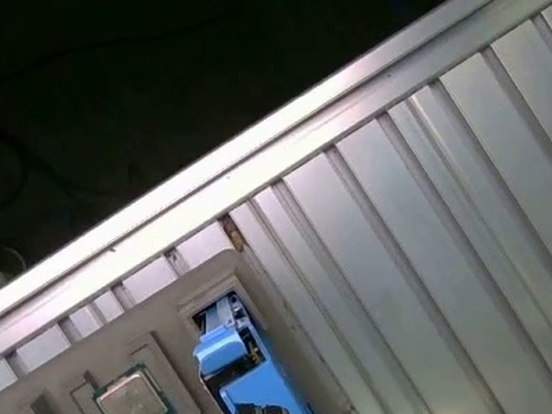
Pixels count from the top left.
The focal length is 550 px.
The spot at pixel 533,40 has a depth from the camera of 369 millimeters.
Between the spot at pixel 178,395 and the spot at pixel 82,135, the object deeper in the scene is the spot at pixel 82,135.
Between the spot at pixel 128,278 and the spot at pixel 63,202, the greater distance from the camera belongs to the spot at pixel 63,202.
The spot at pixel 353,320 appears at a camera distance of 353 millimeters.
